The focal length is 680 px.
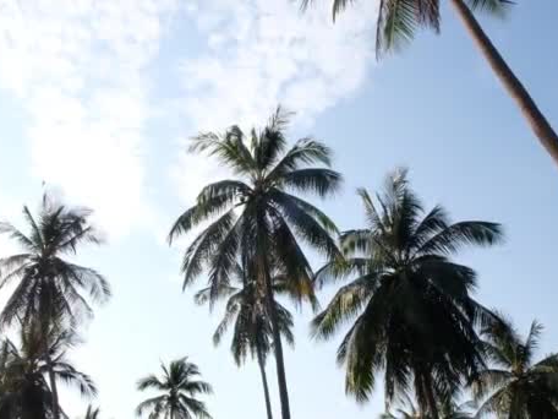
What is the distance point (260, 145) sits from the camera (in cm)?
2473

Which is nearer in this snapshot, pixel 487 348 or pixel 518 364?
pixel 487 348

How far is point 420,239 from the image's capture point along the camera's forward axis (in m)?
24.2

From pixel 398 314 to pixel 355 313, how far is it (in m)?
1.97

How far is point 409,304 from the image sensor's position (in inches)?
848

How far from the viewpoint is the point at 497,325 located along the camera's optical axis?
2287 cm

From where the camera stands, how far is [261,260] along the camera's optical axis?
22.7 meters

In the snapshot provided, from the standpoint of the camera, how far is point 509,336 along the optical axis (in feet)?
75.3

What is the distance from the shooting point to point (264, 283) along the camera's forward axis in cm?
2314

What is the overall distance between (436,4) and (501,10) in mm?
1688

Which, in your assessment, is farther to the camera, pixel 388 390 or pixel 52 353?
pixel 52 353

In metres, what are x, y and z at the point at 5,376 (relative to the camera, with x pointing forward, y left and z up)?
(34.57, 13.70, -8.37)

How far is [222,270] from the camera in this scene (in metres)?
23.2

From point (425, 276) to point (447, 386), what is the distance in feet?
12.4

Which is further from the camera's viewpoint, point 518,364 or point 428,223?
point 518,364

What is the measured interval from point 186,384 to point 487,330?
27.9 m

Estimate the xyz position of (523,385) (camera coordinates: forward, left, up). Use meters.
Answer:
(31.88, -11.50, -8.27)

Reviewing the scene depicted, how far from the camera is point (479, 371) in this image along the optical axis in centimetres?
2451

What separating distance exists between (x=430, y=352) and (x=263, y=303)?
8.71 m

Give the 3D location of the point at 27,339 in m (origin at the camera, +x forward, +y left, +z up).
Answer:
(34.77, 12.68, -6.58)

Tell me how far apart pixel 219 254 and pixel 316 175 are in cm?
442
